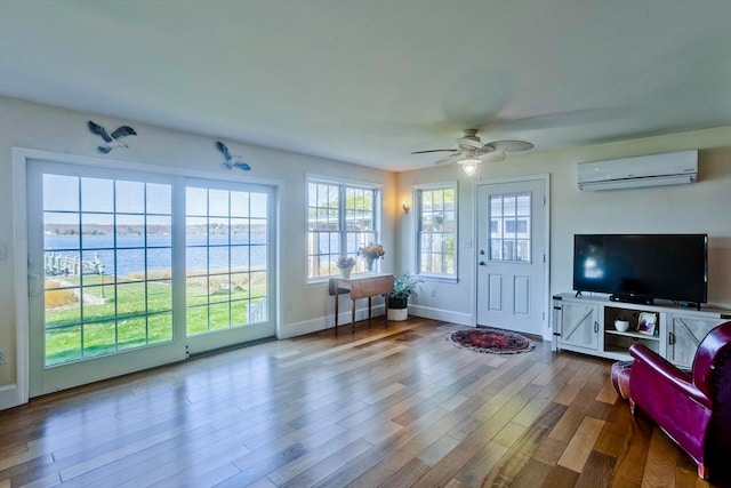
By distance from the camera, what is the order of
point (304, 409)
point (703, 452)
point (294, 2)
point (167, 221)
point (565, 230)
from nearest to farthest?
point (294, 2)
point (703, 452)
point (304, 409)
point (167, 221)
point (565, 230)

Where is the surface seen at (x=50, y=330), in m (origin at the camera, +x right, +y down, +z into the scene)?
(-2.69, 0.74, 3.23)

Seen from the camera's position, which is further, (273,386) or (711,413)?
(273,386)

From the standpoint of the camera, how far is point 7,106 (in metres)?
2.94

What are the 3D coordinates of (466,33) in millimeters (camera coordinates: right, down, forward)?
(542, -1128, 2027)

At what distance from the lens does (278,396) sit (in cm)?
314

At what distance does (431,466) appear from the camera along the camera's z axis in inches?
87.0

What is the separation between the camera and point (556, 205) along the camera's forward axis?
4.76m

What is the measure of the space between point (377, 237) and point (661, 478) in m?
4.52

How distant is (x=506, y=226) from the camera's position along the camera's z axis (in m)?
5.22

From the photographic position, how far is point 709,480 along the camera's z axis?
208cm

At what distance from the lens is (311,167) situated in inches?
202

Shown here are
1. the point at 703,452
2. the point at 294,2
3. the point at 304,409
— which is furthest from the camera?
the point at 304,409

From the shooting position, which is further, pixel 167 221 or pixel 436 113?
pixel 167 221

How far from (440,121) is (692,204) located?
110 inches

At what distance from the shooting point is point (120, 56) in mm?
2299

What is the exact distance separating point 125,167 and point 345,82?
231cm

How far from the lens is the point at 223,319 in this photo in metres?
4.38

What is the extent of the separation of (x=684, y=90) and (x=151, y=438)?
449 cm

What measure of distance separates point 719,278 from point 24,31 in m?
5.79

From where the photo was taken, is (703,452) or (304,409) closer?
(703,452)

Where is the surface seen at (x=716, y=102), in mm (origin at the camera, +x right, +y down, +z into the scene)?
(2822, -1138, 3035)

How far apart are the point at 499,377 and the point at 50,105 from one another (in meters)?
4.58
